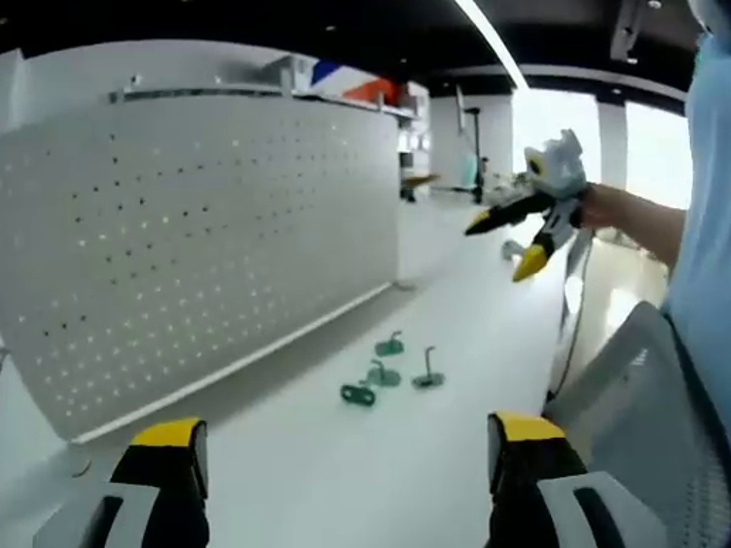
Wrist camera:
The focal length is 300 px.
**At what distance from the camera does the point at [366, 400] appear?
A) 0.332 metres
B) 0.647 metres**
A

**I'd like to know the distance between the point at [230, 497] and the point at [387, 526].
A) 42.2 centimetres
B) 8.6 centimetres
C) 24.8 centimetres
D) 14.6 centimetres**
D

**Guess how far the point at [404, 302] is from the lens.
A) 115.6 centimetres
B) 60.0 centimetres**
B

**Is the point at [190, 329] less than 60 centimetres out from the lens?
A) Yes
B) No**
A

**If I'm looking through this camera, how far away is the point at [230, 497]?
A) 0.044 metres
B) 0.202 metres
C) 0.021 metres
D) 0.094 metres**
B

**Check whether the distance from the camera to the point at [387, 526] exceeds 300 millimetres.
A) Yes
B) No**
B

